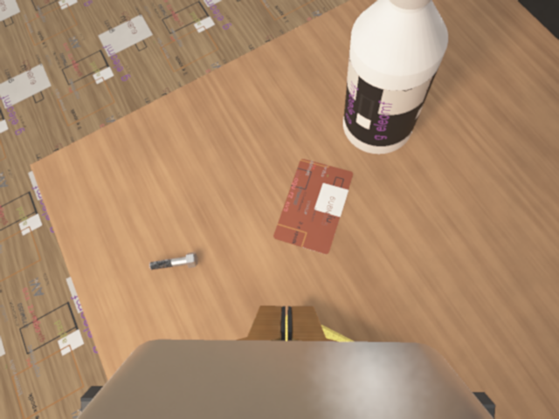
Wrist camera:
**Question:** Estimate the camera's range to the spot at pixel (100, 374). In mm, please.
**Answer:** around 992 millimeters

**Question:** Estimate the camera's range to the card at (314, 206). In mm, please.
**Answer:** around 393 millimeters

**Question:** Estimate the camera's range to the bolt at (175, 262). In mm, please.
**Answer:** around 378 millimeters

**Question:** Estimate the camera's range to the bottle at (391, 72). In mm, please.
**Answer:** around 291 millimeters

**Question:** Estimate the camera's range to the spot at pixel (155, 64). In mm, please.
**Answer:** around 1283 millimeters

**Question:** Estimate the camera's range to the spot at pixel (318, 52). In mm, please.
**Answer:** around 452 millimeters

